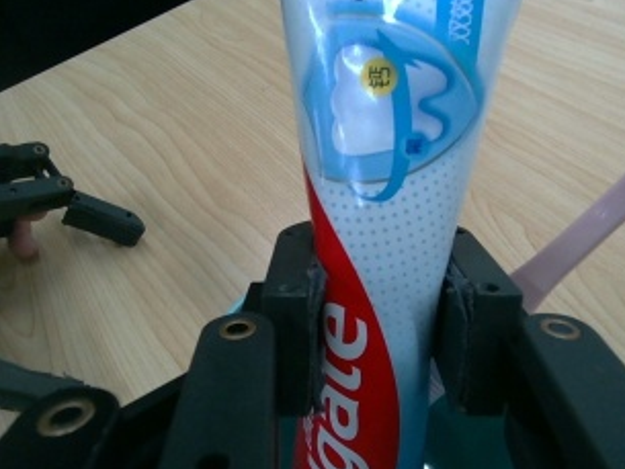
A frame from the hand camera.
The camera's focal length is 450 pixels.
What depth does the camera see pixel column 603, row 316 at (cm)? Roughly 19.8 cm.
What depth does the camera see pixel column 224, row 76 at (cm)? Roughly 35.6 cm.
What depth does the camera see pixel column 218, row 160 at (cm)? Roughly 29.9 cm.
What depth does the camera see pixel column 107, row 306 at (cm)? Roughly 24.7 cm.
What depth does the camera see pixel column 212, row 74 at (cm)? Roughly 36.0 cm.
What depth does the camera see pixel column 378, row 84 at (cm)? Roughly 6.7 cm.
